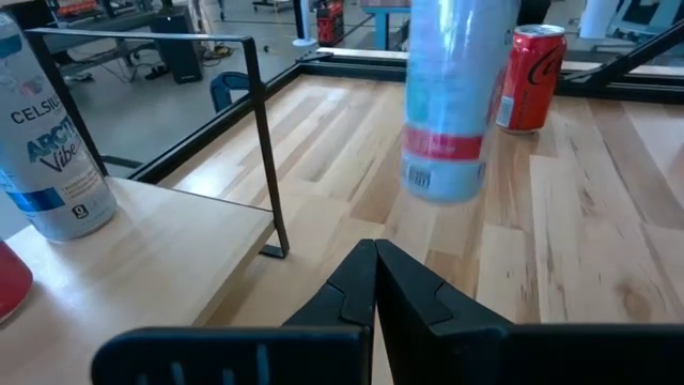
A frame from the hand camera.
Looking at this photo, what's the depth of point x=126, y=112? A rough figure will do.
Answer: about 2.85 m
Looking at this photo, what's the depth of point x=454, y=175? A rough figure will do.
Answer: about 0.21 m
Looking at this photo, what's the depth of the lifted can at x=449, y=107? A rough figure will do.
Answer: about 0.19 m
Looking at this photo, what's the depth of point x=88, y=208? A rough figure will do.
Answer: about 0.26 m
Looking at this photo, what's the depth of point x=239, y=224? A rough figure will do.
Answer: about 0.28 m
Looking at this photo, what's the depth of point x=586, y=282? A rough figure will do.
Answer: about 0.27 m
